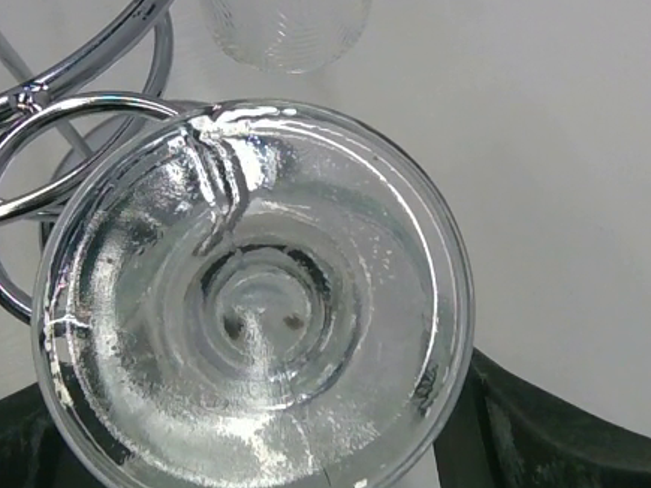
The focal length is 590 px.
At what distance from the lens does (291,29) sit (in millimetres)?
213

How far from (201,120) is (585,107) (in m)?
0.347

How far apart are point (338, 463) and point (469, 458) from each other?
43 mm

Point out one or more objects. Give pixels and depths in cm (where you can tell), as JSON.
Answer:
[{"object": "wine glass", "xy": [255, 312]}, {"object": "counter", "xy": [606, 169], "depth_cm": 35.3}]

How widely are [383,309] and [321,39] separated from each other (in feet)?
0.561

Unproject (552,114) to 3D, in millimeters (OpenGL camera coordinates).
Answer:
(139, 79, -365)

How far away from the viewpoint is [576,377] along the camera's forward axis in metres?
0.313

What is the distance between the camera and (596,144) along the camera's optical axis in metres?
0.359

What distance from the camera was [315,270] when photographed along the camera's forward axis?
0.077 meters

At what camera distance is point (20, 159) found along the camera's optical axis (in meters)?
0.351

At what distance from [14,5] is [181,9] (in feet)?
0.371

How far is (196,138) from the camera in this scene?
7.5 centimetres

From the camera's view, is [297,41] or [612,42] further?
[612,42]

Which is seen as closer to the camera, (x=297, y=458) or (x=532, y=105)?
(x=297, y=458)

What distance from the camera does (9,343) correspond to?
315 mm

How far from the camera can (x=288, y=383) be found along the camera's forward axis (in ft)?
0.247

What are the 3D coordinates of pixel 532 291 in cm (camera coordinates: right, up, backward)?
(11.5, -2.6, -32.8)

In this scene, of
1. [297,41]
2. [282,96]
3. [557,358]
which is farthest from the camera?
[282,96]
